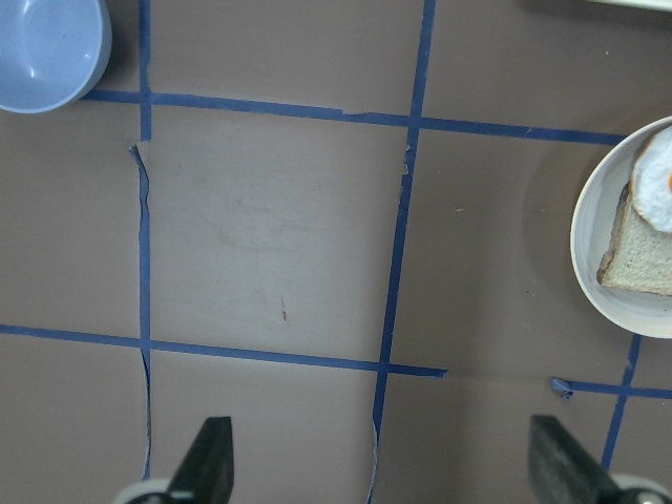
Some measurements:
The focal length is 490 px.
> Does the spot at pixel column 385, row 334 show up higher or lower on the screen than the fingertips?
In the 2D image, the spot at pixel column 385, row 334 appears higher than the fingertips.
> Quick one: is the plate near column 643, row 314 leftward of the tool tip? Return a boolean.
False
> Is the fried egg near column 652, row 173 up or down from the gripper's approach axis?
In the end effector's frame, the vertical direction toward the fried egg near column 652, row 173 is up.
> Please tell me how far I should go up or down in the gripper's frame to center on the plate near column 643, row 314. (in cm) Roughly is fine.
The up/down move of the end effector in its own frame that lines it up with the plate near column 643, row 314 is 3 centimetres down.
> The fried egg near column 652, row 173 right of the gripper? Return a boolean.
True
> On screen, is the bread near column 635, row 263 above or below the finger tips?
The bread near column 635, row 263 appears above the finger tips in the photo.
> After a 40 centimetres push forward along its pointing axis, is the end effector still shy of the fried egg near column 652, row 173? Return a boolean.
False
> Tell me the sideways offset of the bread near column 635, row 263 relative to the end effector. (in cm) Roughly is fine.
The lateral move that lines the hand up with the bread near column 635, row 263 is 25 centimetres to the right.
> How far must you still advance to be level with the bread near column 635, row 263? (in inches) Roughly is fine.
The approach-axis offset between the TCP and the bread near column 635, row 263 is 11 inches.
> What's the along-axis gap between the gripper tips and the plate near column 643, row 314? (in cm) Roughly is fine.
The remaining forward travel before the fingers are even with the plate near column 643, row 314 is 29 centimetres.
